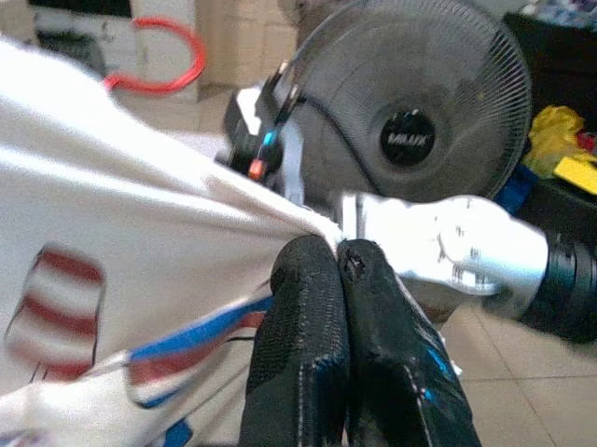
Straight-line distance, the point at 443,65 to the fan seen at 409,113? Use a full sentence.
The straight-line distance between the point at 443,65 and the fan seen at 409,113 is 88 mm.

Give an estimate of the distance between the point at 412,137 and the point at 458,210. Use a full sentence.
The straight-line distance between the point at 412,137 and the point at 458,210 is 457 mm.

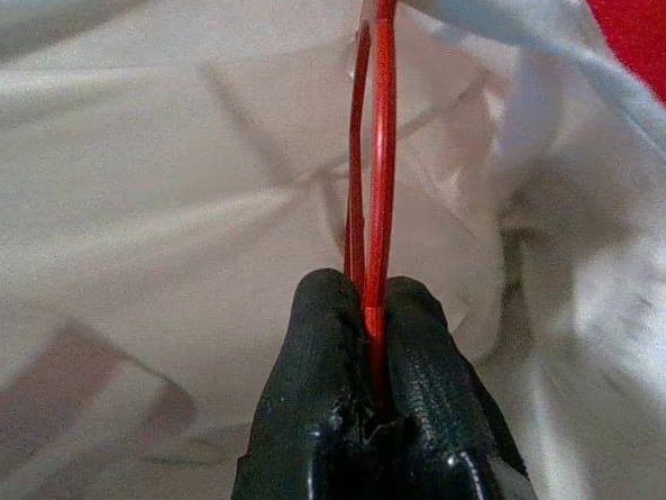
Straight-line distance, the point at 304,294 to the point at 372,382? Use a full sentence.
The straight-line distance between the point at 304,294 and the point at 372,382 is 20 mm.

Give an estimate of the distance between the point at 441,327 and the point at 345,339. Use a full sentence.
The straight-line distance between the point at 441,327 and the point at 345,339 is 18 mm.

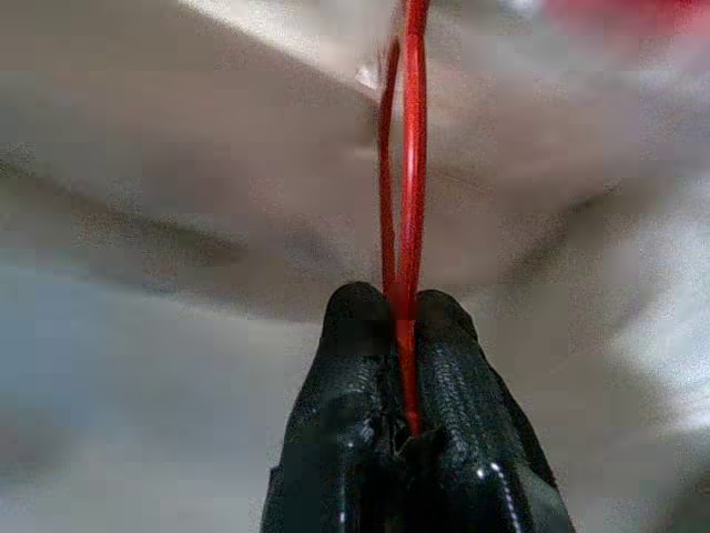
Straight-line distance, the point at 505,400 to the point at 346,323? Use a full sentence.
The straight-line distance between the point at 505,400 and the point at 346,323 is 27 mm.

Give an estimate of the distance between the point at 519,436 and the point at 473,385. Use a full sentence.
The straight-line distance between the point at 519,436 and the point at 473,385 is 9 mm.

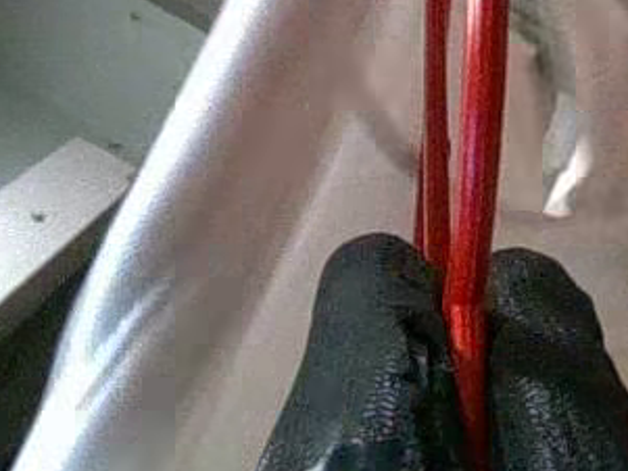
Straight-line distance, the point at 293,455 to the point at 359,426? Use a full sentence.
The straight-line distance between the point at 293,455 and the point at 359,426 is 6 mm.

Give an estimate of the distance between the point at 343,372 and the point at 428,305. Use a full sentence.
The straight-line distance between the point at 343,372 and the point at 428,305 is 11 mm.

